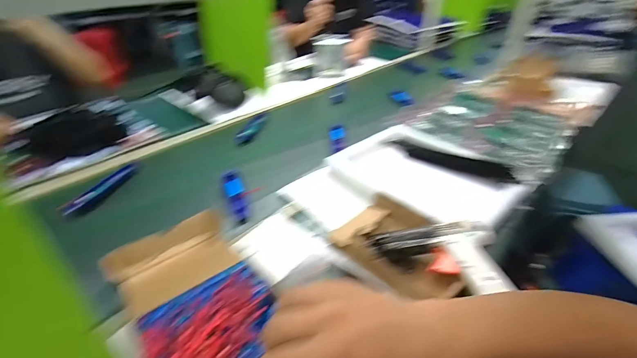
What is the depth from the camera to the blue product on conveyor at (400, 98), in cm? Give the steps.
Edge pixels: (392, 91), (411, 104)
Physical size across the view ≈ 8.8 cm
Size in the image = √((411 - 392)² + (104 - 91)²) = 23 px
Focal length ≈ 310 px
Depth = focal length · physical size / size in the image = 310 · 8.8 / 23 = 118.6 cm
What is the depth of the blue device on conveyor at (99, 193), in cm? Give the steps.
Edge pixels: (63, 216), (138, 166)
Physical size across the view ≈ 19.8 cm
Size in the image = √((138 - 63)² + (216 - 166)²) = 90 px
Depth = focal length · physical size / size in the image = 310 · 19.8 / 90 = 68.2 cm
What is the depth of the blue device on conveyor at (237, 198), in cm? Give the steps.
Edge pixels: (227, 172), (245, 223)
Physical size across the view ≈ 11.9 cm
Size in the image = √((245 - 227)² + (223 - 172)²) = 54 px
Depth = focal length · physical size / size in the image = 310 · 11.9 / 54 = 68.3 cm
